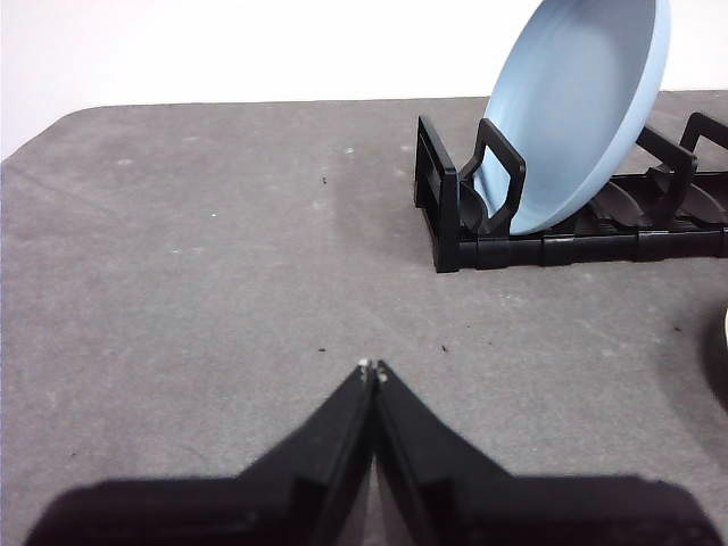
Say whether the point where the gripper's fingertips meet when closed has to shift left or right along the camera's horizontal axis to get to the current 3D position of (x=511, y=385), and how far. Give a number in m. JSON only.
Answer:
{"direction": "right", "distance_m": 0.075}

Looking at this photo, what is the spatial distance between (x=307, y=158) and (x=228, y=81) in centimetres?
24.1

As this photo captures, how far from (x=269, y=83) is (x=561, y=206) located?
509 mm

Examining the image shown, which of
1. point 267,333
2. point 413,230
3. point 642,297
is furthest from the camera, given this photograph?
point 413,230

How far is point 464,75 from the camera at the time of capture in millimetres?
728

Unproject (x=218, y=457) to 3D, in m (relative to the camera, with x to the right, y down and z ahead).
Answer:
(-0.072, 0.086, 0.242)

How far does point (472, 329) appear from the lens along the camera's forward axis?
12.46 inches

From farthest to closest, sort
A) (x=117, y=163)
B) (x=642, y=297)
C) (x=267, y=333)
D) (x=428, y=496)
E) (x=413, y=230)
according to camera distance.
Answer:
(x=117, y=163) > (x=413, y=230) > (x=642, y=297) > (x=267, y=333) > (x=428, y=496)

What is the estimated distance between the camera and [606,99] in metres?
0.339

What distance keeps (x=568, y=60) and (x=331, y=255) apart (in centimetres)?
23.0

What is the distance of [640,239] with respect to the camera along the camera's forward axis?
0.372m

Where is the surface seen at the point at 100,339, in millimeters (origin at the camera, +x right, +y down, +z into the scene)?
(-161, 39, 309)

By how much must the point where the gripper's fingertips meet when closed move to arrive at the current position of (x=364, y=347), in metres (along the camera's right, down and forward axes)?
(-0.005, 0.017, 0.171)

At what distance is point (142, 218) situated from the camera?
432 mm

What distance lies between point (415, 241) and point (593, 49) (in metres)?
0.184

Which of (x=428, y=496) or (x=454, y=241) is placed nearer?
(x=428, y=496)

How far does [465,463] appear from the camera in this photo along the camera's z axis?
0.081 m

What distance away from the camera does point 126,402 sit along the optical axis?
0.269m

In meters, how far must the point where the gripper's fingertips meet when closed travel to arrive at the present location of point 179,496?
0.081

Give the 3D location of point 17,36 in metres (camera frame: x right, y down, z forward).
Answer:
(-0.443, -0.296, 0.642)

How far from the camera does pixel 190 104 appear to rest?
69.9 cm

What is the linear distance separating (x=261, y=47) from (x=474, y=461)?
2.295 ft

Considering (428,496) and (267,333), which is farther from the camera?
(267,333)

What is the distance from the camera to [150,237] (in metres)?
0.407

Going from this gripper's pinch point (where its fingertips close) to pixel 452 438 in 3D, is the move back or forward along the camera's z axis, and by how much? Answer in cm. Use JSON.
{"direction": "back", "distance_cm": 4.3}

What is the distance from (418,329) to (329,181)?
227 millimetres

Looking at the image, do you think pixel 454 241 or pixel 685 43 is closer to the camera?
pixel 454 241
